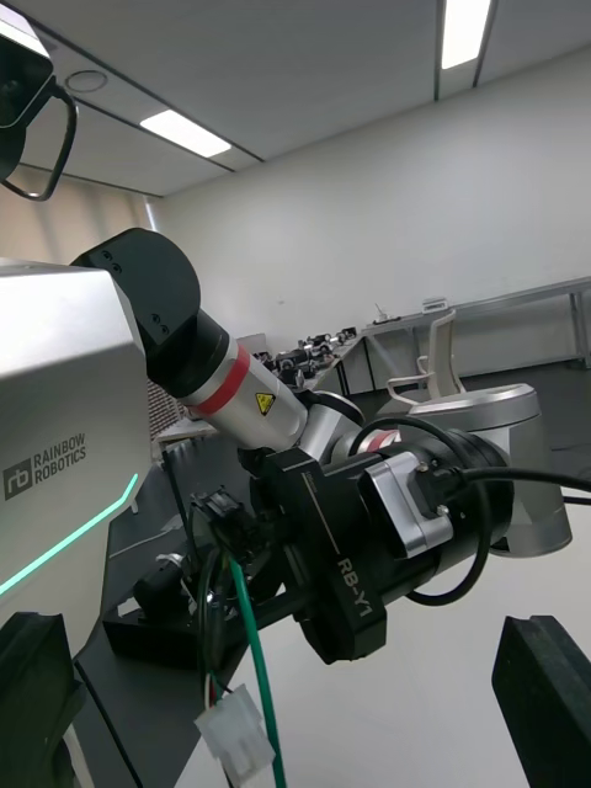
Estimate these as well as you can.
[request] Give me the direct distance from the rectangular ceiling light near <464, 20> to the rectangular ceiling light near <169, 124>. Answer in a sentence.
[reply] I'd say 222.5 cm.
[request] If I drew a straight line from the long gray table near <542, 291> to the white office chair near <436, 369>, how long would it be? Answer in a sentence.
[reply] My estimate is 228.8 cm.
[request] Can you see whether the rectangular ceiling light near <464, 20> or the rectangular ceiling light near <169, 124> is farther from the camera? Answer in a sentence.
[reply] The more distant is the rectangular ceiling light near <169, 124>.
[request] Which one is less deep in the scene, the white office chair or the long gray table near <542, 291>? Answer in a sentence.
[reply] It looks like the white office chair is nearer.
